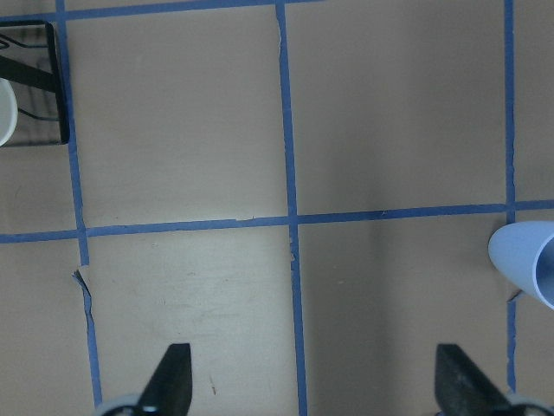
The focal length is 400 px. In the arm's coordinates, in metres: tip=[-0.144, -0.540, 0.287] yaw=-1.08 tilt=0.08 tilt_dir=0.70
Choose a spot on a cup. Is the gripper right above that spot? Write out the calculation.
Cup: at (522, 246)
Where the gripper would land: (297, 251)
Offset right in the image ≈ 0.208 m
Offset up in the image ≈ 0.011 m
Image right, in the arm's axes = (cos(yaw), sin(yaw)) = (cos(-1.08), sin(-1.08)) = (0.471, -0.882)
Image up, in the arm's axes = (-sin(yaw), cos(yaw)) = (0.882, 0.471)
Move = offset right × image right + offset up × image up = 0.208 × (0.471, -0.882) + 0.011 × (0.882, 0.471) = (0.108, -0.178) m
New position = tip + move = (-0.144, -0.540) + (0.108, -0.178) = (-0.036, -0.718) m
Distance to move = √(0.108² + (-0.178)²) = 0.208 m
Lined up (within 0.02 m)? 0.208 ≥ 0.02, so no
